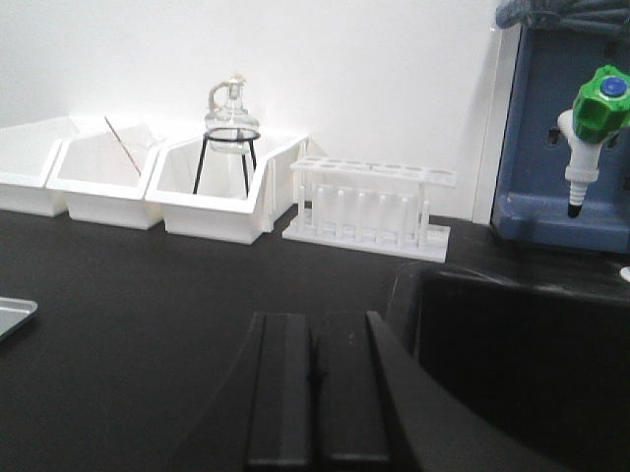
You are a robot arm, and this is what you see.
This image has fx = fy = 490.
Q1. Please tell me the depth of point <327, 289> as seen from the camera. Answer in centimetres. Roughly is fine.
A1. Roughly 56 centimetres from the viewpoint.

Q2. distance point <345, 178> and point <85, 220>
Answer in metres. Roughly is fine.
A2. roughly 0.40 metres

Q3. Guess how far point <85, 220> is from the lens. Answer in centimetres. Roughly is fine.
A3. That's 74 centimetres.

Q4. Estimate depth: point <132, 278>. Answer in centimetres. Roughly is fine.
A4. That's 59 centimetres.

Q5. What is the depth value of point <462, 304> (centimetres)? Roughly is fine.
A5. 59 centimetres or so.

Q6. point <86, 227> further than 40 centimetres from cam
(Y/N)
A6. Y

